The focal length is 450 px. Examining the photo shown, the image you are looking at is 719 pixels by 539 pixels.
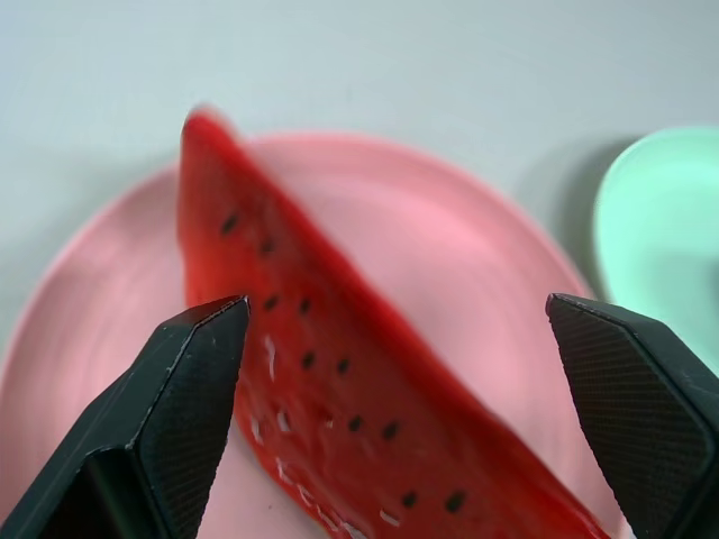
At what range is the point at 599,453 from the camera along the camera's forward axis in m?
0.08

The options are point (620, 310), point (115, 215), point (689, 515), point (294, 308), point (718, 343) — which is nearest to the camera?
point (689, 515)

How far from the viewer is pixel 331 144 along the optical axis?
0.19 m

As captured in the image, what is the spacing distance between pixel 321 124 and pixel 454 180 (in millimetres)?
72

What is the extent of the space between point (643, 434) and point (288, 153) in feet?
0.52

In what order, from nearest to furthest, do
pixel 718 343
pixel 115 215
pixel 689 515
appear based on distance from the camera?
pixel 689 515 < pixel 115 215 < pixel 718 343

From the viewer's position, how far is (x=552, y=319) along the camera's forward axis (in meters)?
0.10

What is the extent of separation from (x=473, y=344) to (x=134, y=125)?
177 millimetres

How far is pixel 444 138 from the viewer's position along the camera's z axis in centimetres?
22.7

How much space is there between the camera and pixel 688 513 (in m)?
0.06

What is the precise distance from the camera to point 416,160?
0.20 meters

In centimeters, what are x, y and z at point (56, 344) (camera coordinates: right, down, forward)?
(-9.6, 2.3, 13.9)

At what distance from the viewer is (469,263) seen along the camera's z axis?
0.624 ft

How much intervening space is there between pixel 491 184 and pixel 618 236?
2.55 inches

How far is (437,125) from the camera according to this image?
0.755 feet

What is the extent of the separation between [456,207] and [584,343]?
0.382 ft

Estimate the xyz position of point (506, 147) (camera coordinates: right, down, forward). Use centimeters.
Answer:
(7.6, -6.5, 23.1)

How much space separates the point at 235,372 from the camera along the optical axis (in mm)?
93

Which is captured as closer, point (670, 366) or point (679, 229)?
point (670, 366)

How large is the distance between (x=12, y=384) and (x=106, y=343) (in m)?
0.03

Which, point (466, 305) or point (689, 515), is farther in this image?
point (466, 305)

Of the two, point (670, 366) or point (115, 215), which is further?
point (115, 215)

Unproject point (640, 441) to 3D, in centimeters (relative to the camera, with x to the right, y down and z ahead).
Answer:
(4.5, 2.7, 7.0)
